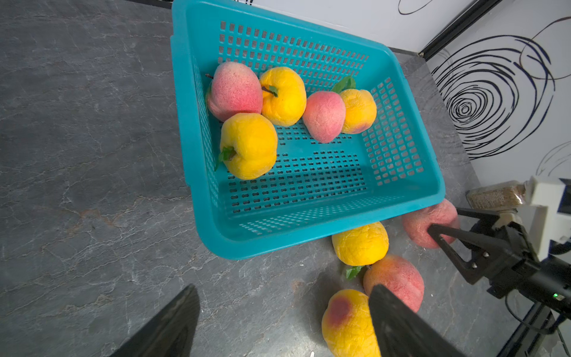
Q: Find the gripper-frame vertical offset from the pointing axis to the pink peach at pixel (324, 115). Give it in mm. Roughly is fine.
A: up by 34
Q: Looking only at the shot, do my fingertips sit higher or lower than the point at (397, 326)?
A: higher
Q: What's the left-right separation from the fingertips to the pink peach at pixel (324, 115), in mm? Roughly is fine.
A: right by 61
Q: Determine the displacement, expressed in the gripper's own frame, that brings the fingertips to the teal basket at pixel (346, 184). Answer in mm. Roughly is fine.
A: right by 114 / down by 81 / forward by 259
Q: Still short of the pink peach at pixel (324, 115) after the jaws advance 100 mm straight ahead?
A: yes
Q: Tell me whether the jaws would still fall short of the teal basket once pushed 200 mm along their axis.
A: yes
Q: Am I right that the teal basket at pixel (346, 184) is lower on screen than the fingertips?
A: no
